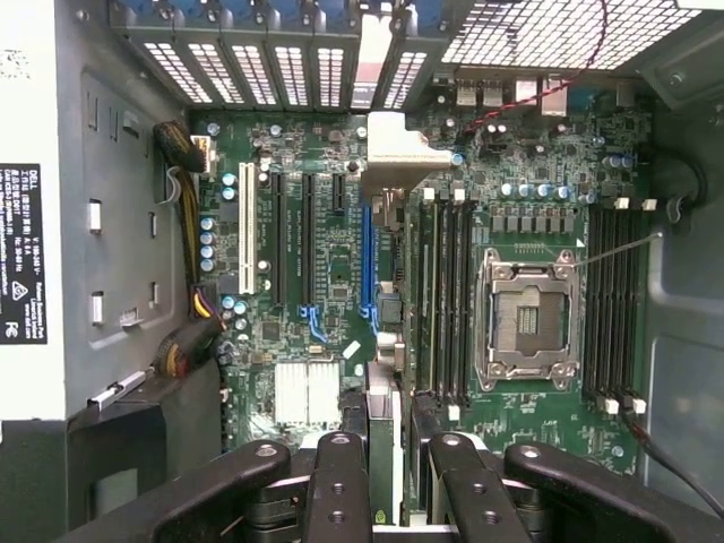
Query: Find the processor socket. Give the pixel, then the depth in millimetres.
Result: (529, 324), 318 mm
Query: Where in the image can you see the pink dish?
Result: I don't see any pink dish in this image.
Query: In this image, which is closer: the spot at (559, 480) or the spot at (293, 87)? Tell me briefly.
Result: The spot at (559, 480) is closest.
Query: At which pixel can you see the gpu, and how far away, in millimetres?
Result: (385, 396), 138 mm
